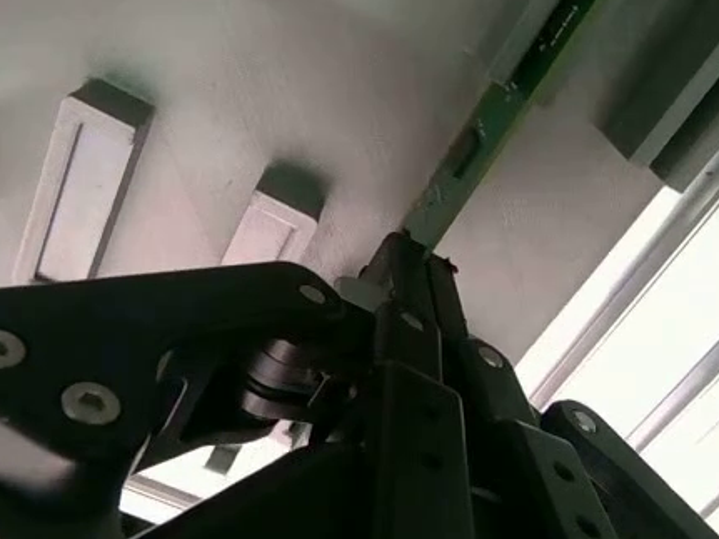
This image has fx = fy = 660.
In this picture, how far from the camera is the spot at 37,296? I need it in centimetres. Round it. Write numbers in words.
nine centimetres

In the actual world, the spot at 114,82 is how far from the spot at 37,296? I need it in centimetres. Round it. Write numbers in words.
nine centimetres

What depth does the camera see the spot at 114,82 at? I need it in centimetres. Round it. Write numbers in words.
sixteen centimetres

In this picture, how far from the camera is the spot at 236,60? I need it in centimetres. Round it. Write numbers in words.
sixteen centimetres

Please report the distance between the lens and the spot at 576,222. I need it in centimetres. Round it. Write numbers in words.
seventeen centimetres

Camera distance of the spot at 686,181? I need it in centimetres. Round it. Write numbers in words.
fourteen centimetres

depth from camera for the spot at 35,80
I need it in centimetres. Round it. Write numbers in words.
sixteen centimetres

